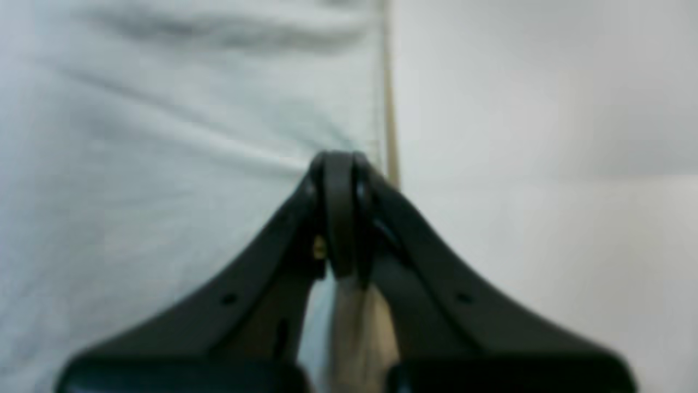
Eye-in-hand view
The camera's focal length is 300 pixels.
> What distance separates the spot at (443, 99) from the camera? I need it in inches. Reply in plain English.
Measured from the camera, the spot at (443, 99) is 4.3 inches away.
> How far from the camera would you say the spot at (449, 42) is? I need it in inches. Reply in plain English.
From the viewpoint of this photo, the spot at (449, 42) is 4.3 inches away.
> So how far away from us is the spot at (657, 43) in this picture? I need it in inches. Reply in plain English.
Looking through the camera, the spot at (657, 43) is about 4.1 inches away.
